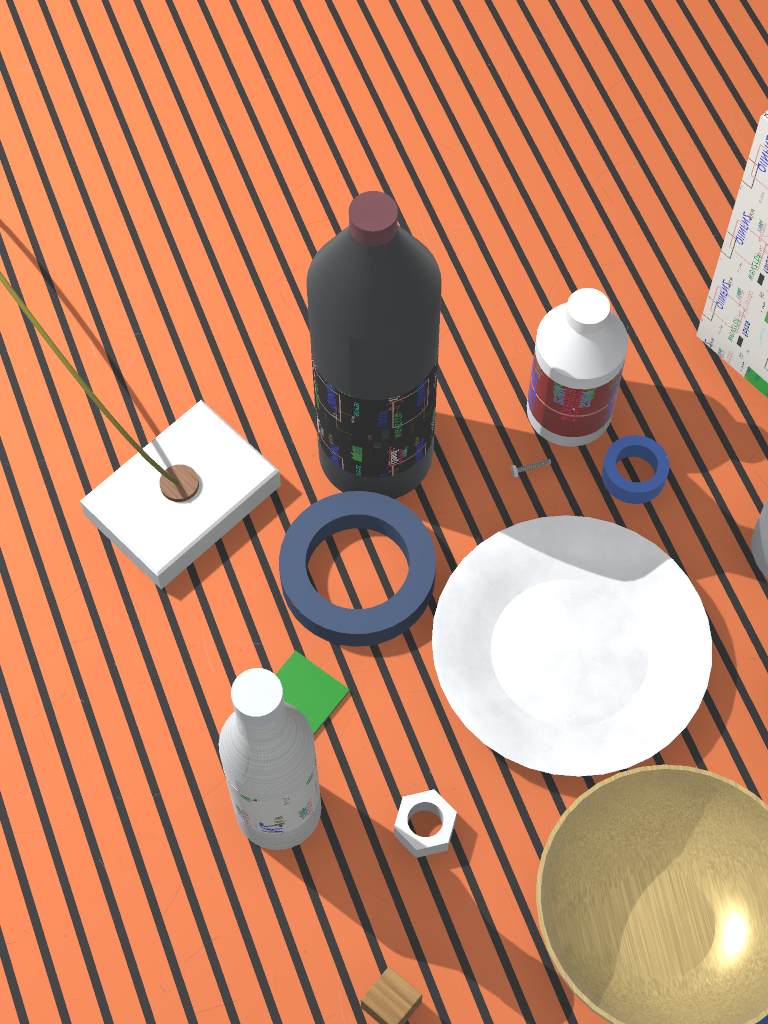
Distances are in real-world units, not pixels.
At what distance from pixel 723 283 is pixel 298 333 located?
0.33 metres

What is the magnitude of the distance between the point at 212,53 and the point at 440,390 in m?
0.39

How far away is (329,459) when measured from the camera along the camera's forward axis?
1328 mm

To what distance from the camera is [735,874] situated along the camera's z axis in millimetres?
1215

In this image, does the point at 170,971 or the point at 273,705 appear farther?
the point at 170,971

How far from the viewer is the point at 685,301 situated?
143.3 centimetres

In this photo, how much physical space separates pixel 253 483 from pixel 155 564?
0.10m

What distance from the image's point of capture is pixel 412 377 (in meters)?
1.21

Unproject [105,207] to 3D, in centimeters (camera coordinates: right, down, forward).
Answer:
(-22.9, -25.0, 147.4)

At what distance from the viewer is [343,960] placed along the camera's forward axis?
1.20m

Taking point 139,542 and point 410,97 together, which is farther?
point 410,97

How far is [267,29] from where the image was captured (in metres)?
1.56

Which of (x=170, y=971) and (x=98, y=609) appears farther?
(x=98, y=609)

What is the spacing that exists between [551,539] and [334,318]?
0.28 meters

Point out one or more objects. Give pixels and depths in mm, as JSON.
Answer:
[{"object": "bottle", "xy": [576, 369], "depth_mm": 1281}]

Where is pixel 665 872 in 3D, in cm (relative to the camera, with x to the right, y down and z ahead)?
(19.2, 24.6, 122.6)

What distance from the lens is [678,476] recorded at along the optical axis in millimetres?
1364

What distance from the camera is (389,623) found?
1.29 meters
